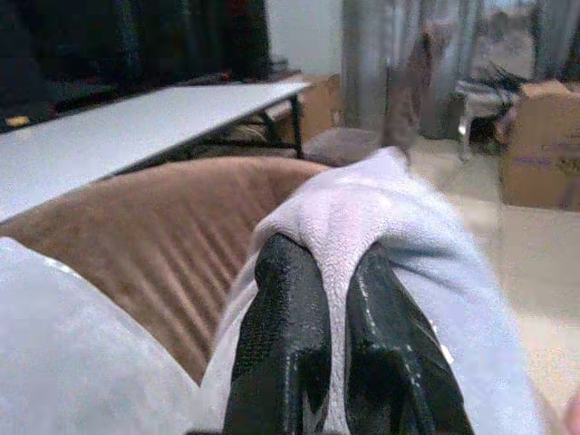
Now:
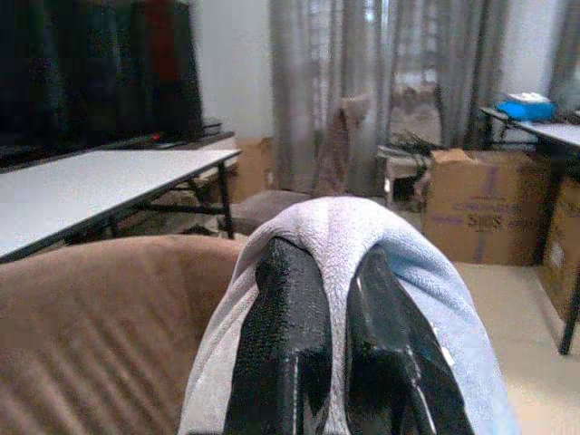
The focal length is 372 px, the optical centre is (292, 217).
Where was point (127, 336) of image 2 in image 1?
[227, 242]
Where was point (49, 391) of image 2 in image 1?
[170, 279]
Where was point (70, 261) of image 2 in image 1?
[176, 174]
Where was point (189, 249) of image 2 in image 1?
[278, 169]
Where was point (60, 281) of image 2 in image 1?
[170, 190]
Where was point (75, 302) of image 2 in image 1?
[184, 209]
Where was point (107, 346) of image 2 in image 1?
[211, 248]
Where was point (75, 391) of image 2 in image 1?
[189, 282]
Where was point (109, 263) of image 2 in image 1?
[209, 178]
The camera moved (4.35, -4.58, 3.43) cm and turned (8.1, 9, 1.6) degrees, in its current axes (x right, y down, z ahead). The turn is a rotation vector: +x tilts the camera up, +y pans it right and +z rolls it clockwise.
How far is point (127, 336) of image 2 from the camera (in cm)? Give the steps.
Match in image 1: (227, 242)
Lens distortion: small
Without the rotation = (227, 242) rotated by (-8.1, -9, -1.6) degrees = (164, 301)
Disparity in x = 164 - 127 = 37 px
Pixels from centre = 164 - 292 = -128 px
Depth = (focal length * move right - pixels from centre * move ahead) / disparity = (372 * 4.35 - (-128) * 3.43) / 37 = (1618.2 - (-439.04)) / 37 = 2057.24 / 37 = 55.6 cm
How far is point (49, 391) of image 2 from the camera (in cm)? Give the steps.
Match in image 1: (170, 279)
Lens distortion: small
Without the rotation = (170, 279) rotated by (-8.1, -9, -1.6) degrees = (98, 346)
Disparity in x = 98 - 49 = 49 px
Pixels from centre = 98 - 292 = -194 px
Depth = (focal length * move right - pixels from centre * move ahead) / disparity = (372 * 4.35 - (-194) * 3.43) / 49 = (1618.2 - (-665.42)) / 49 = 2283.62 / 49 = 46.6 cm
